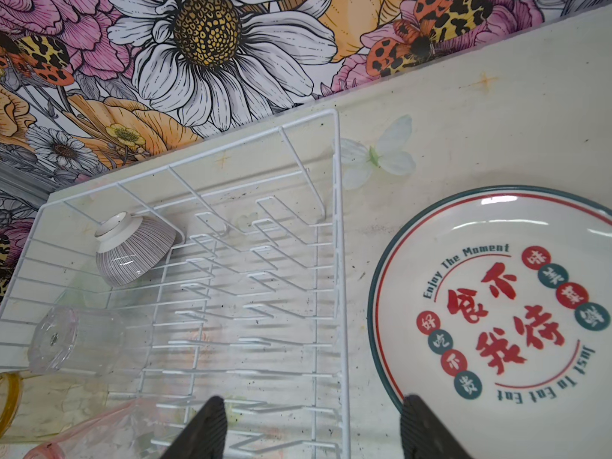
Along the approach axis only, how far from the fingertips to the ribbed bowl at (133, 250)? Tell me briefly.
27.6 centimeters from the fingertips.
Which way should I jog the tool to line it up with the ribbed bowl at (133, 250), left or right? Tell me briefly.
Hmm, left.
